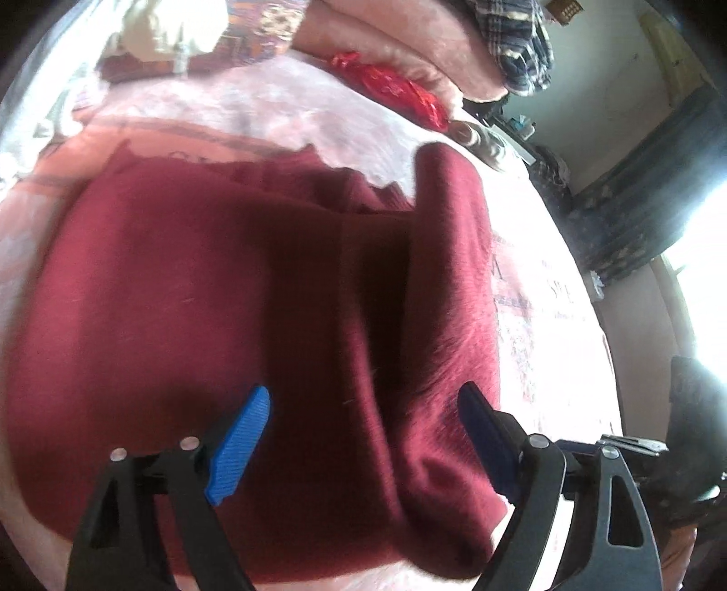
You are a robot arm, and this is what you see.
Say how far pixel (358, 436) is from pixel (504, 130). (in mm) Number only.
1669

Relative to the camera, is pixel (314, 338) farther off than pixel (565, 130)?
No.

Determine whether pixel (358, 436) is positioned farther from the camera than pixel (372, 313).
No.

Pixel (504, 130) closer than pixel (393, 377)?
No.

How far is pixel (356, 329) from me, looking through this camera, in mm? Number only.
146

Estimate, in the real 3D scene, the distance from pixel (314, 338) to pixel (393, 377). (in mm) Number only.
47

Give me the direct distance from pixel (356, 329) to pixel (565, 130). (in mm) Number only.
2380

